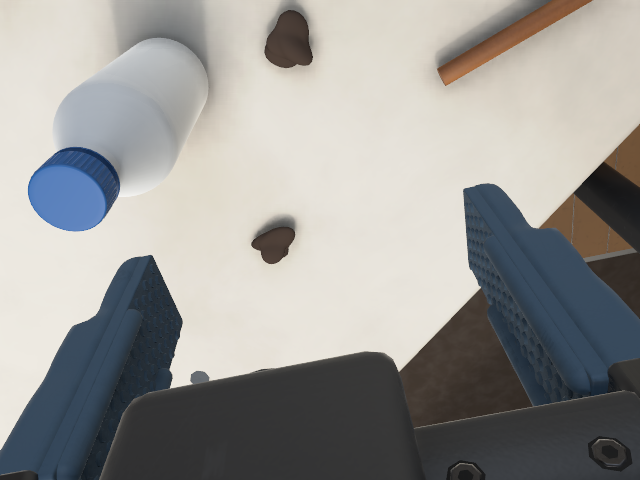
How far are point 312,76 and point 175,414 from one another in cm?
38.6

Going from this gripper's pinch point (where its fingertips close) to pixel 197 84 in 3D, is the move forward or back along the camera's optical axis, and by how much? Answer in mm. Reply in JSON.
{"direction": "forward", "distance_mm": 204}

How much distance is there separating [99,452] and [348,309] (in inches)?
17.24

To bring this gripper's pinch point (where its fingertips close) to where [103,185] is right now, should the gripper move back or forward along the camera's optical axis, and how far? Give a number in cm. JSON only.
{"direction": "forward", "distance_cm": 6.7}

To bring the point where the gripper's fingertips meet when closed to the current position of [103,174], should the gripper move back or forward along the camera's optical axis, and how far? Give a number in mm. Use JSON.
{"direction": "forward", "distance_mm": 71}

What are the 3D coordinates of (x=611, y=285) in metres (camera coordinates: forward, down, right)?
(1.502, 0.136, 0.869)

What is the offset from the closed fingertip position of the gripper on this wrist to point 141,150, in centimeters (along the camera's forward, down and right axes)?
(10.5, -5.3, -9.1)

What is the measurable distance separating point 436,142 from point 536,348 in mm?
358

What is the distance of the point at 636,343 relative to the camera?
8.7 cm

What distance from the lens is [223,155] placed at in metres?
0.440

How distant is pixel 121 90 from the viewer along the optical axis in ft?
0.876

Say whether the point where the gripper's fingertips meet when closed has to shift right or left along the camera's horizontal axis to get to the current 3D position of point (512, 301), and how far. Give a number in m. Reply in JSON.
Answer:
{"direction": "right", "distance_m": 0.048}

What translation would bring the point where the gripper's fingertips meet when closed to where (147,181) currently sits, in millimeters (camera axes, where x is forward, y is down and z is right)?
(122, -38, -94)

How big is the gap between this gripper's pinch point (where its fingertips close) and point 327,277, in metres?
0.356

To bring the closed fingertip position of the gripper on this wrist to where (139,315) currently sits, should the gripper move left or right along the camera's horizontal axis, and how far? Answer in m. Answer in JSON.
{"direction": "left", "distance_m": 0.045}

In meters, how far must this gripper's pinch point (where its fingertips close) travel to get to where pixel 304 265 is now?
0.346

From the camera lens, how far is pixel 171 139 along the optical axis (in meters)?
0.284

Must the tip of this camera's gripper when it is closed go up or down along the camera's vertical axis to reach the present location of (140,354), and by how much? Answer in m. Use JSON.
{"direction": "down", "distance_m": 0.024}

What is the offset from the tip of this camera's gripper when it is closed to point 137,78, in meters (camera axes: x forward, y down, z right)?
(0.128, -0.098, -0.102)

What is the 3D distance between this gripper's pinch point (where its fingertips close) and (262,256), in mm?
323
